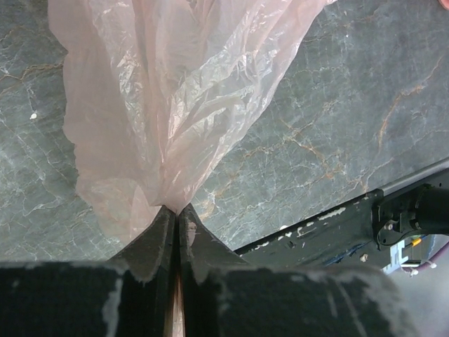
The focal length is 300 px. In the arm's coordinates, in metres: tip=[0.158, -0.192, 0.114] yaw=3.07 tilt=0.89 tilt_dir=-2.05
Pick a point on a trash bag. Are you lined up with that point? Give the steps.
Trash bag: pixel (177, 63)
Spot straight below the gripper: (120, 182)
Offset right in the image: about -0.002 m
Offset up in the image: about 0.068 m
Image right, in the arm's axes = (cos(yaw), sin(yaw)) = (cos(3.07), sin(3.07)) = (-0.997, 0.072)
Image up, in the arm's axes = (-sin(yaw), cos(yaw)) = (-0.072, -0.997)
Move = offset right * image right + offset up * image up = -0.002 * (-0.997, 0.072) + 0.068 * (-0.072, -0.997) = (-0.003, -0.068) m
Target = tip + move = (0.158, -0.192) + (-0.003, -0.068) = (0.155, -0.260) m
Length of the move = sqrt((-0.003)^2 + (-0.068)^2) = 0.068 m
Lined up (within 0.02 m)? 0.068 >= 0.02, so no
